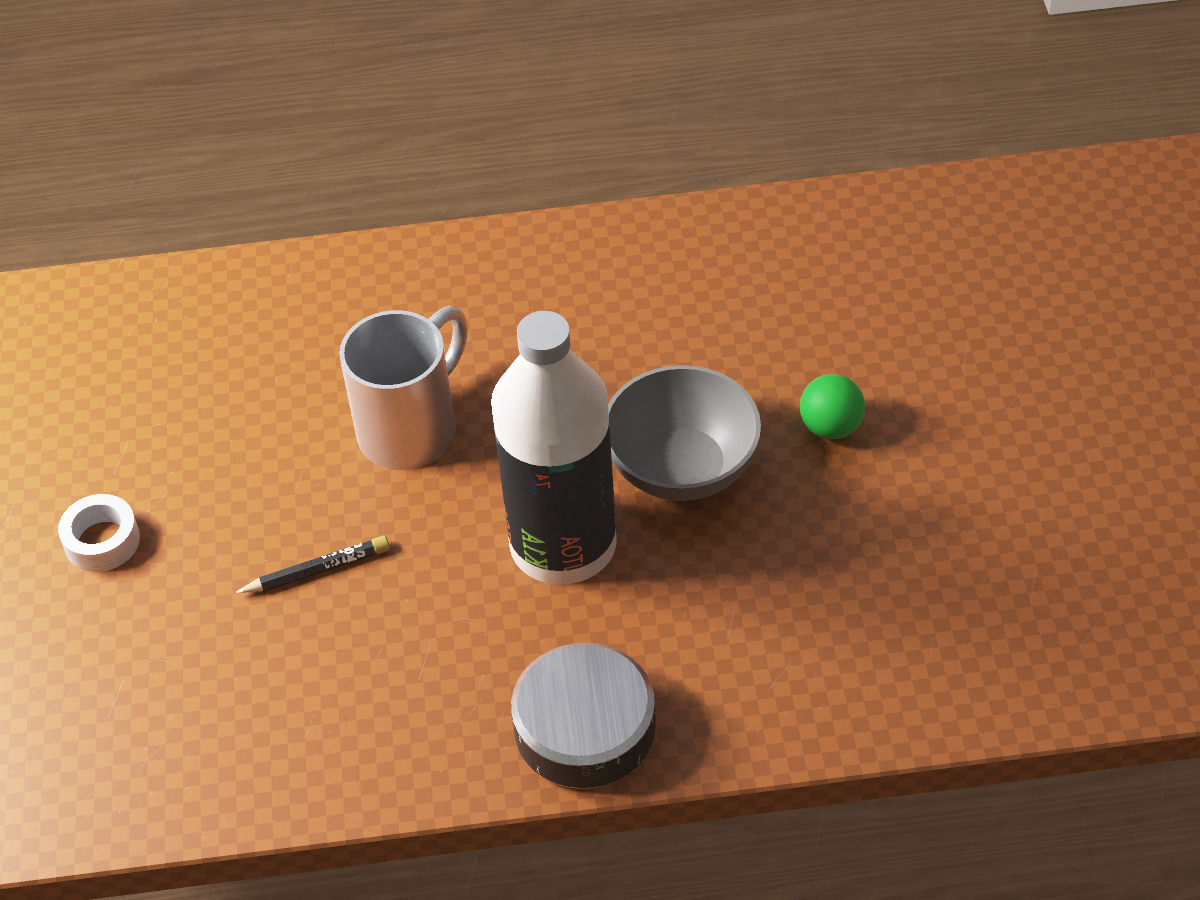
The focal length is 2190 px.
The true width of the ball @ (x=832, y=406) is 4 cm.
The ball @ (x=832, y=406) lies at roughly 142 cm from the camera.
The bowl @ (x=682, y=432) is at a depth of 146 cm.
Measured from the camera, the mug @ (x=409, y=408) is 141 cm away.
